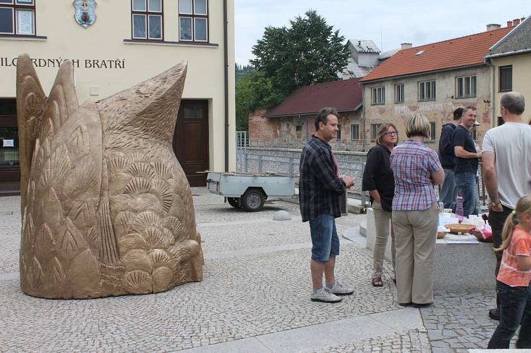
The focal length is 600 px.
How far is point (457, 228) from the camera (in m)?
6.777
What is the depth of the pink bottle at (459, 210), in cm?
780.5
